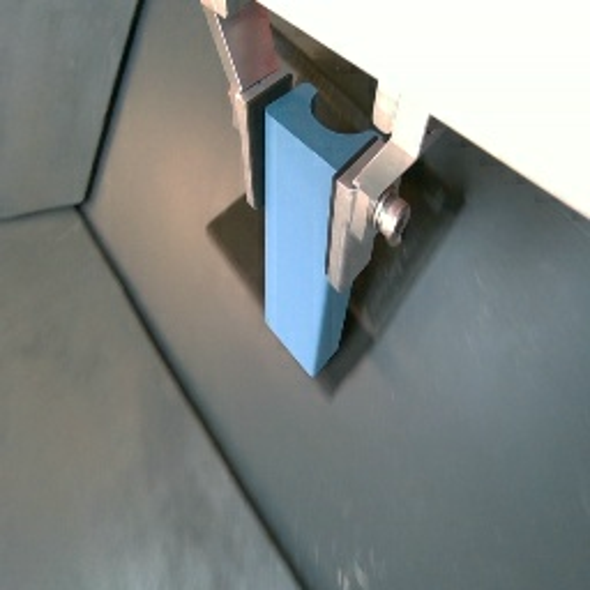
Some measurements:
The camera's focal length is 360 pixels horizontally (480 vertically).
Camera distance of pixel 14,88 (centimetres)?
32.5 centimetres.

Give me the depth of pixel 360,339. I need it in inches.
8.7 inches.

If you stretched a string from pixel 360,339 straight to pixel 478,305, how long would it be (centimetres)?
6.7 centimetres.

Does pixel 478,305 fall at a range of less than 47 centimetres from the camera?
Yes.

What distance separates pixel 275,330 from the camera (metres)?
0.203 metres.

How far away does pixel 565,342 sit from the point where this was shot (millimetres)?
177 millimetres.

